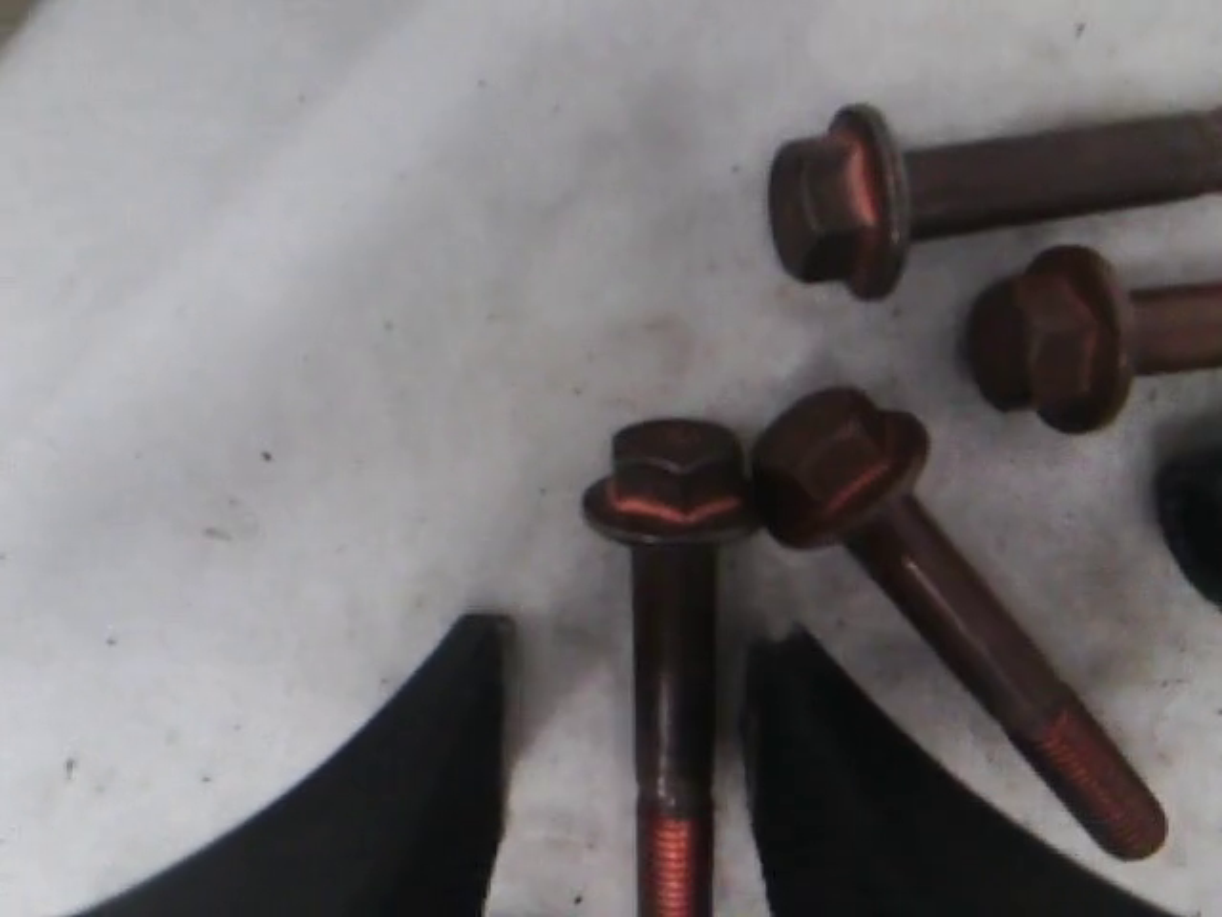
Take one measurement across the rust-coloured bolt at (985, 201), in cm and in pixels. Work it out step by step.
Real span: about 4.3 cm
Edge pixels: (770, 201), (1169, 201)
Span in pixels = 1169 - 770 = 399 px
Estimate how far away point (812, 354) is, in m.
0.111
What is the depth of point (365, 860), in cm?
7.1
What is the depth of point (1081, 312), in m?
0.096
